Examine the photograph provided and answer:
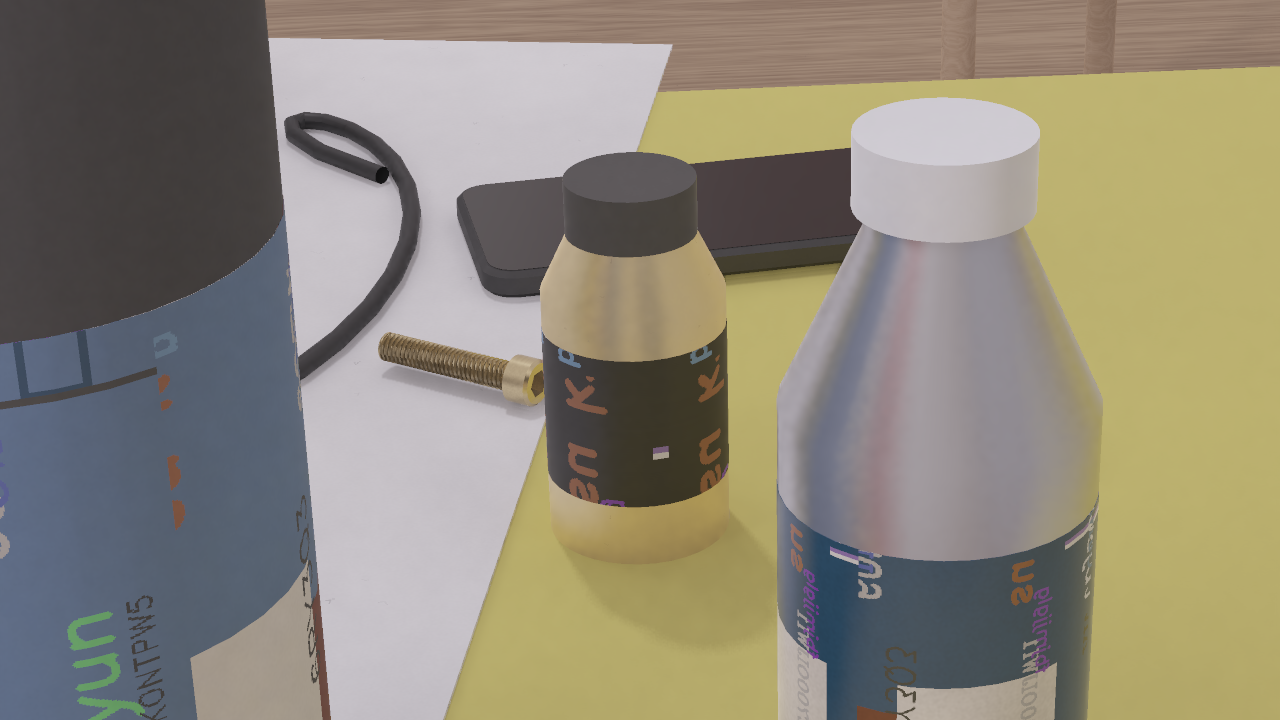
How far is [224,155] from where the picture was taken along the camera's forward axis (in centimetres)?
39.1

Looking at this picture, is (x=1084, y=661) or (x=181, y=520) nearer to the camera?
(x=181, y=520)

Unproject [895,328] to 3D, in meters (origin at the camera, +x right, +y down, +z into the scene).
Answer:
(0.041, -0.005, 0.433)

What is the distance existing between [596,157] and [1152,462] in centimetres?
15.9

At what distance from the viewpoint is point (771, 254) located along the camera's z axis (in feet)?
2.514

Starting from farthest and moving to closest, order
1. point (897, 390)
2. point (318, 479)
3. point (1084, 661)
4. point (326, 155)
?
1. point (326, 155)
2. point (318, 479)
3. point (1084, 661)
4. point (897, 390)

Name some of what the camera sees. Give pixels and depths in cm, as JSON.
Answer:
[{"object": "bottle", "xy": [938, 444], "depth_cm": 43.1}]

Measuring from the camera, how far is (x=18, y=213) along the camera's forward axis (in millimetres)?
371

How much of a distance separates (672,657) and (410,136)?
324mm

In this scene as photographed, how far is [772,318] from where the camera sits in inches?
29.28

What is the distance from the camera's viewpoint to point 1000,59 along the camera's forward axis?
9.341 ft

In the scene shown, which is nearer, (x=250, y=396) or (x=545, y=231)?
(x=250, y=396)

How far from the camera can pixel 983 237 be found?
0.428 metres

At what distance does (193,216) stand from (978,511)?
0.134 m

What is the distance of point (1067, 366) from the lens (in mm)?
441

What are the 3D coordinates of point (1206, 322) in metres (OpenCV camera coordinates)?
(0.153, -0.010, 0.734)

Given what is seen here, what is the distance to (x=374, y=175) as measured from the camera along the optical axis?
83.4cm

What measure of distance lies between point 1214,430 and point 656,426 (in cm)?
15.5
